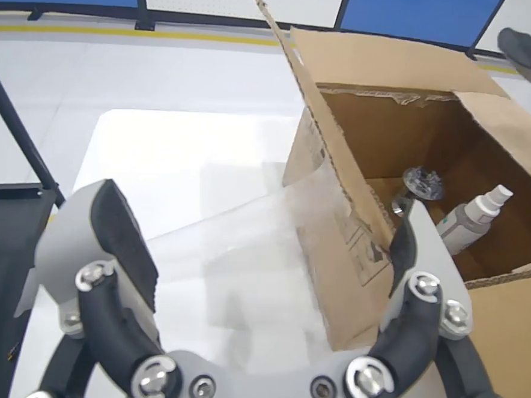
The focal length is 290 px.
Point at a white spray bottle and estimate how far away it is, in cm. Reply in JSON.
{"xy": [473, 215], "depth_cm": 29.2}
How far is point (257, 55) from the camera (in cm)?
208.9
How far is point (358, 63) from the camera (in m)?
0.35
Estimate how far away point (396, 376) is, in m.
0.06
